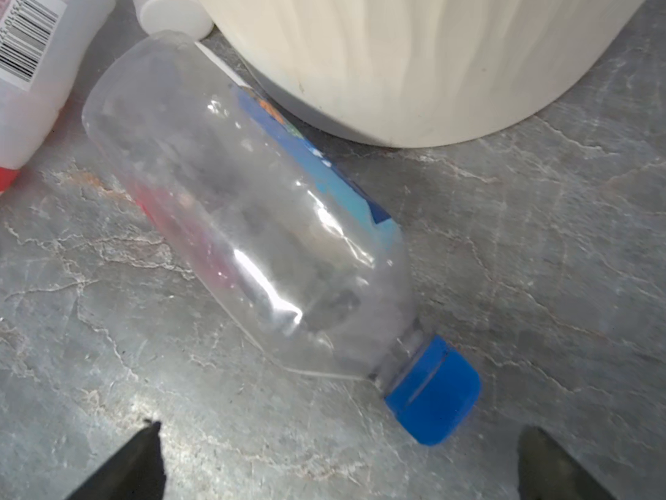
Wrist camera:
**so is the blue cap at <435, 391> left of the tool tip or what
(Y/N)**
N.

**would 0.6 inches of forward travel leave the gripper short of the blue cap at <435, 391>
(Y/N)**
Y.

